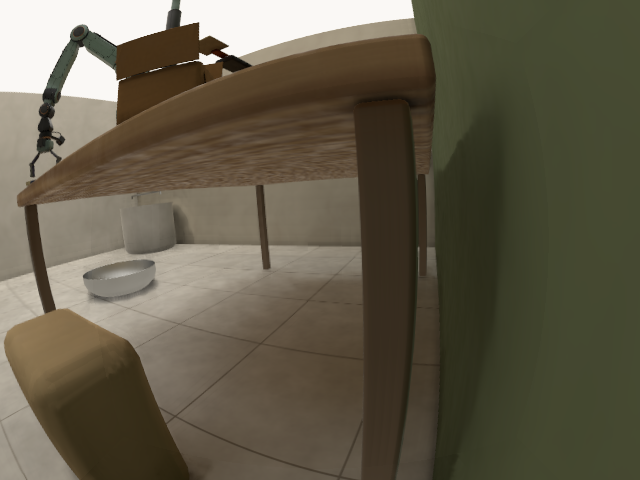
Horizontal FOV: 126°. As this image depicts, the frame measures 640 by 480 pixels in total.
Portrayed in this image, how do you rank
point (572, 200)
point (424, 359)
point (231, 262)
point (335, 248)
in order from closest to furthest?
point (572, 200) < point (424, 359) < point (231, 262) < point (335, 248)

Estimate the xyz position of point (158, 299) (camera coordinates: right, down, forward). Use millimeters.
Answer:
(-1044, 385, 1658)

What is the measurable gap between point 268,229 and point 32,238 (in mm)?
2675

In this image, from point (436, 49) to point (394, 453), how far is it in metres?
0.891

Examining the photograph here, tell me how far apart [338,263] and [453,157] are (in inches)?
70.94

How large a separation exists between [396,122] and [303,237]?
2964 millimetres

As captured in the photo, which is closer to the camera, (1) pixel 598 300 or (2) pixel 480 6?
(1) pixel 598 300

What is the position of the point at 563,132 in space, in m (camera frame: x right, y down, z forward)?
(0.104, -0.046, 0.087)

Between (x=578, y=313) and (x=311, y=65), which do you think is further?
(x=311, y=65)

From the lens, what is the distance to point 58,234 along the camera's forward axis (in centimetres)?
283.9

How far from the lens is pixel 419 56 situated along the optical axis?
181 millimetres

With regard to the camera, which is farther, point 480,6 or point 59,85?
point 59,85

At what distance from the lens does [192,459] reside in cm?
51.9

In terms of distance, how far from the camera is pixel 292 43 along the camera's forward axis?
279.2 centimetres

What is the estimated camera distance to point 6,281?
6.564 ft

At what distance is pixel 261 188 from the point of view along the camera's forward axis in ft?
7.137

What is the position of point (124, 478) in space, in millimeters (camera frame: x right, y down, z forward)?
(-324, 396, 287)

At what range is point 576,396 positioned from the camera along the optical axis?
67 mm

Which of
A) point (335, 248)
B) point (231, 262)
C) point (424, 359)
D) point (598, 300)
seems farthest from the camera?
point (335, 248)

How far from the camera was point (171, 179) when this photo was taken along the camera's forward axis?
0.812 m

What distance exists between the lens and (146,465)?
33.7 cm

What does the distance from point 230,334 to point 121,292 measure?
1099 millimetres

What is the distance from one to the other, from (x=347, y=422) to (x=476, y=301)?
548mm
